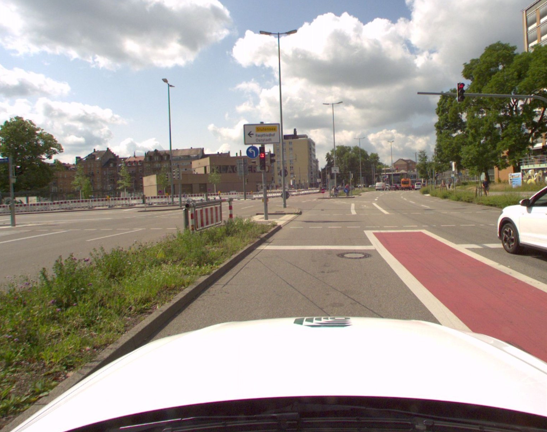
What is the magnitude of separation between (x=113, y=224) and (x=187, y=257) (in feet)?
41.5

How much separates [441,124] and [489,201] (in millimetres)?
34913

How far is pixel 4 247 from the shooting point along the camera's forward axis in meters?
11.1

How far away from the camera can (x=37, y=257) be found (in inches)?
349

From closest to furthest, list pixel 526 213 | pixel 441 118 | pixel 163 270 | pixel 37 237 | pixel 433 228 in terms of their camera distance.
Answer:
pixel 163 270 → pixel 526 213 → pixel 433 228 → pixel 37 237 → pixel 441 118

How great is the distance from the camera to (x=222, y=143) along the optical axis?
16163 millimetres

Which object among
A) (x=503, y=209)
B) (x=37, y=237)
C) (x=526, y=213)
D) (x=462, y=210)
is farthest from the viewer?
(x=462, y=210)

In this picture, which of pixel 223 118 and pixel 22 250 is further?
pixel 223 118

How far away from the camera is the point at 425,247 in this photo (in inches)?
316

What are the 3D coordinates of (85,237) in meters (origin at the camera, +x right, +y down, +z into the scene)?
(-6.09, 0.66, 12.36)

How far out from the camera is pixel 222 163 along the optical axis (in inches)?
2537

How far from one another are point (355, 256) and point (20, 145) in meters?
95.8

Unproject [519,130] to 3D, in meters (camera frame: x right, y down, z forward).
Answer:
(30.31, -10.26, 38.47)

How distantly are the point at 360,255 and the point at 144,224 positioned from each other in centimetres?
1247

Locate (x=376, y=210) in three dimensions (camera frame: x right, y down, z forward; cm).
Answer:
(652, -36, 2125)

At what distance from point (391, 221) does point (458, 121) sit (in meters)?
42.7

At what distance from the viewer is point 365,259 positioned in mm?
6940

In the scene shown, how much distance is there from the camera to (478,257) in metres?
6.69

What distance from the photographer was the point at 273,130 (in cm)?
1617

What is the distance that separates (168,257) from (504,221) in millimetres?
7256

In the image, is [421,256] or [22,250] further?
[22,250]

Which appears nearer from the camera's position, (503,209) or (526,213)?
(526,213)

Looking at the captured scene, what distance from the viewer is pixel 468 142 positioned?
22.4 metres
